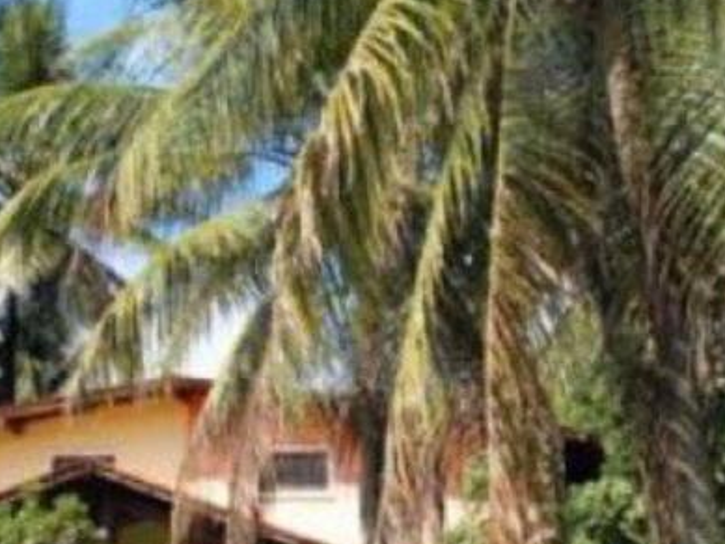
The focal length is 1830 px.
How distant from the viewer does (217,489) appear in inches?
939

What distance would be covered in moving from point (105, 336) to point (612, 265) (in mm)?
7918

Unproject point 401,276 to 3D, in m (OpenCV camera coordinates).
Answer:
(0.27, 0.03, 12.40)

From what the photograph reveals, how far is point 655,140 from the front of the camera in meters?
10.6

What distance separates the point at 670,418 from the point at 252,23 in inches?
137

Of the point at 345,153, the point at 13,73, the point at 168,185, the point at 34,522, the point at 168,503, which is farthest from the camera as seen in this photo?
the point at 13,73

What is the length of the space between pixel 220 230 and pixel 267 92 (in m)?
6.45

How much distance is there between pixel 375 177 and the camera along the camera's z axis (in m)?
10.2

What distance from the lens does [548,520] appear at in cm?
1011

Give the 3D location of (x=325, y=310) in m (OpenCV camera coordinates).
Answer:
(-0.22, 0.23, 10.87)

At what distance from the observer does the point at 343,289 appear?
431 inches

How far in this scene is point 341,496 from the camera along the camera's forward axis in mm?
24888

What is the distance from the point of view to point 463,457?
1151cm

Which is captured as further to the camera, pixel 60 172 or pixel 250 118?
pixel 60 172

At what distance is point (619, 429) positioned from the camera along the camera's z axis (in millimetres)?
16312

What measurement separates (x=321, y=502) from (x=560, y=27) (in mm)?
15037

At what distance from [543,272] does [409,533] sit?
1.63 m

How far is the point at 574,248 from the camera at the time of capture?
10.7 m

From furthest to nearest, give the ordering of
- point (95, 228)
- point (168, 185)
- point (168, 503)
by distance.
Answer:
1. point (168, 503)
2. point (95, 228)
3. point (168, 185)

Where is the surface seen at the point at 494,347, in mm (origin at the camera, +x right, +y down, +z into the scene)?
(700, 399, 9636)

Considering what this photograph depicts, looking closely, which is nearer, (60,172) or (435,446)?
(435,446)

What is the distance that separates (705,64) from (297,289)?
2.65 metres

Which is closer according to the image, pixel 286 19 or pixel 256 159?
pixel 286 19
